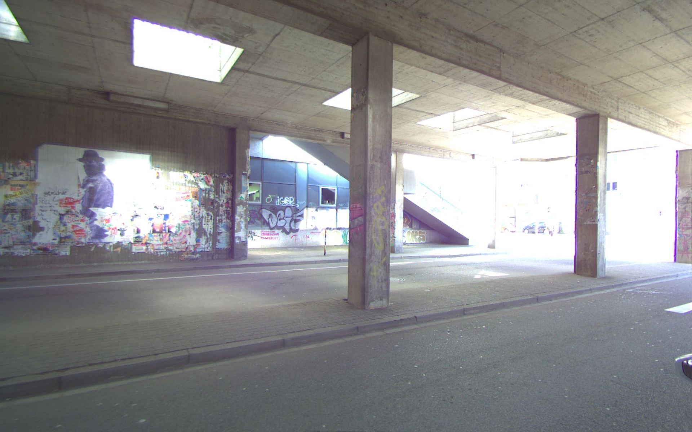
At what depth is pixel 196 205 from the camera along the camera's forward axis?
11899mm

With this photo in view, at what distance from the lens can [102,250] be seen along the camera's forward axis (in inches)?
415

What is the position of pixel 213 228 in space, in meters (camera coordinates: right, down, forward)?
(-4.63, 0.33, 12.18)

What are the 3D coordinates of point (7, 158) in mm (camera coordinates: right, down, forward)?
(-9045, -1545, 9419)

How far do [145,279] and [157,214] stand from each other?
11.7 feet

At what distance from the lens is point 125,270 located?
9767 mm

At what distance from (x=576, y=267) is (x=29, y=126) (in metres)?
15.2

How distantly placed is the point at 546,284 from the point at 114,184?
11.9 m

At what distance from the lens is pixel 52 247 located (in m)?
9.98

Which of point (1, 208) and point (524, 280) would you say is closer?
point (524, 280)

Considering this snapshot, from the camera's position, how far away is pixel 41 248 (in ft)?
32.2

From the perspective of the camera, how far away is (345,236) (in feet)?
18.6

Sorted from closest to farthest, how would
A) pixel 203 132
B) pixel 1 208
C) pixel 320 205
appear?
pixel 1 208, pixel 203 132, pixel 320 205

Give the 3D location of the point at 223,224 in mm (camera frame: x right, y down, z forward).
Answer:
(-4360, 186, 12383)

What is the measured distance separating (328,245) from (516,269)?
9046 mm

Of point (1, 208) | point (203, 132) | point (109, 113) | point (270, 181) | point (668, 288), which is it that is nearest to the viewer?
point (668, 288)

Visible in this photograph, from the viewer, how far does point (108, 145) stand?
10588mm

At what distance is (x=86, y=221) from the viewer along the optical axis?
10345 mm

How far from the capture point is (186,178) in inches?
462

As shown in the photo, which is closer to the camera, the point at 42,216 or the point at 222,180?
the point at 42,216

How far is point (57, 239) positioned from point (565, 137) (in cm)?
1831

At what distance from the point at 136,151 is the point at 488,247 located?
16.3 m

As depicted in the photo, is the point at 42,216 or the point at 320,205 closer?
the point at 42,216
